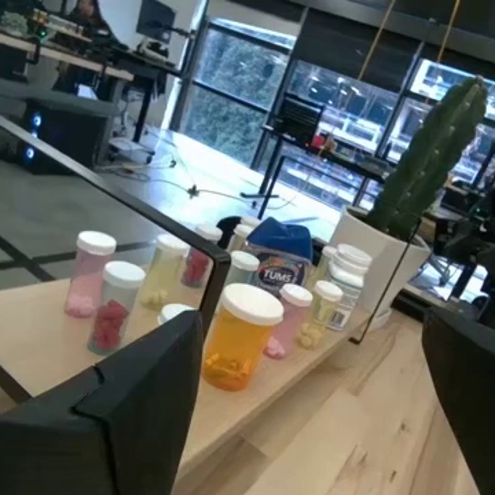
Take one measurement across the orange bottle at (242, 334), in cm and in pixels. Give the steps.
Physical size ≈ 7.7 cm
Endpoints: (224, 389), (258, 287)
Apparent size = √((258 - 224)² + (389 - 287)²) = 108 px
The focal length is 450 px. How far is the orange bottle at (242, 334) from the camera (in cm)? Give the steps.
Depth = focal length × physical size / apparent size = 450 × 7.7 / 108 = 32.1 cm
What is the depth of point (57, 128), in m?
3.27
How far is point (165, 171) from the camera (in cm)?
453.2
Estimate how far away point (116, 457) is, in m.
0.06
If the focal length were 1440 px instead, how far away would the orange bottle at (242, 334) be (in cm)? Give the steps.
Depth = focal length × physical size / apparent size = 1440 × 7.7 / 108 = 102.7 cm
